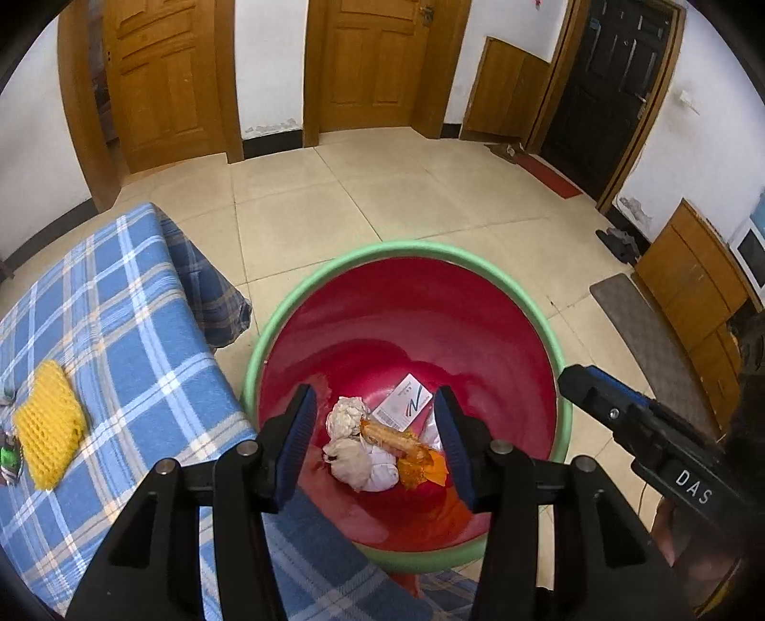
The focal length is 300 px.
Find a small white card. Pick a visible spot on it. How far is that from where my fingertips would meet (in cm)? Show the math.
Where the fingertips would meet: pixel (378, 392), depth ≈ 13.1 cm
Small white card: pixel (403, 405), depth ≈ 39.1 cm
Ahead = object depth - fingertip depth = 39.1 - 13.1 = 26.0 cm
Right of the fingertips ≈ 3.4 cm
Down from the fingertips ≈ 8.8 cm
Total distance = √(ahead² + right² + down²) = √(26.0² + 3.4² + 8.8²) = 27.7 cm
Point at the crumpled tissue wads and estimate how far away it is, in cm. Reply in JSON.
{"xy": [355, 461], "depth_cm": 33.9}
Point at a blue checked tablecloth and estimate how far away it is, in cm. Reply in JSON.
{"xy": [130, 343], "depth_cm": 15.1}
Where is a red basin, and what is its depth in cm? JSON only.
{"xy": [501, 305], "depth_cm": 24.4}
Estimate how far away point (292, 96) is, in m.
1.21
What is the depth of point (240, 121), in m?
1.20
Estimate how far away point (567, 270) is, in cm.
113.0
